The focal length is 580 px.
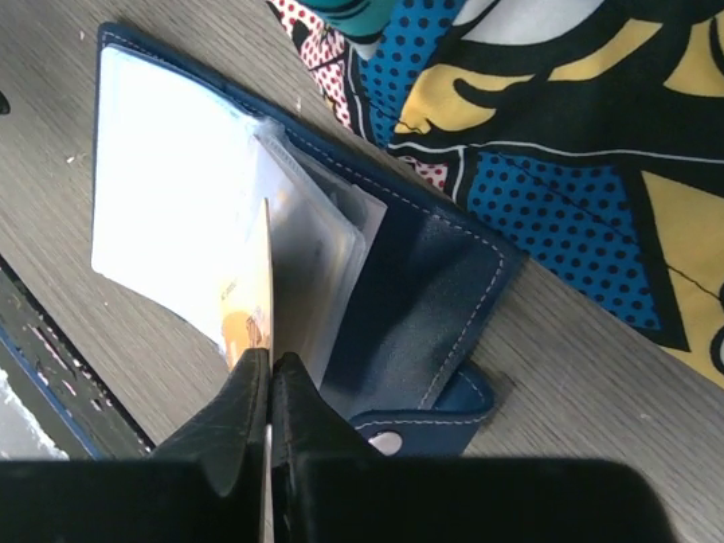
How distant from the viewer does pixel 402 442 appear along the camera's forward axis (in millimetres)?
162

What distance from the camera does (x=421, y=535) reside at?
0.031 m

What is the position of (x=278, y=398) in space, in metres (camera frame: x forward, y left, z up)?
(0.105, 0.015, -0.023)

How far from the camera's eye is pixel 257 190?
17.0 centimetres

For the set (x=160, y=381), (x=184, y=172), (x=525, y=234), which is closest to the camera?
(x=525, y=234)

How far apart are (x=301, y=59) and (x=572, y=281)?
8.9 cm

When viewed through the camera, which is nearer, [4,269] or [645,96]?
[645,96]

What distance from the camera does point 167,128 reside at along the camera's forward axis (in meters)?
0.186

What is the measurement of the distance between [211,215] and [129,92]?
0.160ft

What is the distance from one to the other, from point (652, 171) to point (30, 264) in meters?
0.302

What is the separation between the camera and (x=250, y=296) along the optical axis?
6.53 inches

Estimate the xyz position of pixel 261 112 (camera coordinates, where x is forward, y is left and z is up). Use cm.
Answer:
(17.4, 3.1, 4.8)

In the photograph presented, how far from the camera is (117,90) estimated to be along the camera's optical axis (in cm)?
18.8

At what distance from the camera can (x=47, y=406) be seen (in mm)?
358

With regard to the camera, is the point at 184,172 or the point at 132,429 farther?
the point at 132,429

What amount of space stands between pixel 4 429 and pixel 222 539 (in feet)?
1.602

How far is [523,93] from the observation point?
127 millimetres

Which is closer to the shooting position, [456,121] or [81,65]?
[456,121]

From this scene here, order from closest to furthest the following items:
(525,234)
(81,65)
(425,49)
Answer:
(425,49)
(525,234)
(81,65)

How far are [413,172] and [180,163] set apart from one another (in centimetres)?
8.0

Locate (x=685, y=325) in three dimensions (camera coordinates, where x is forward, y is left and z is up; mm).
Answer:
(134, -69, -12)

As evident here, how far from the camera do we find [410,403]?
185 mm
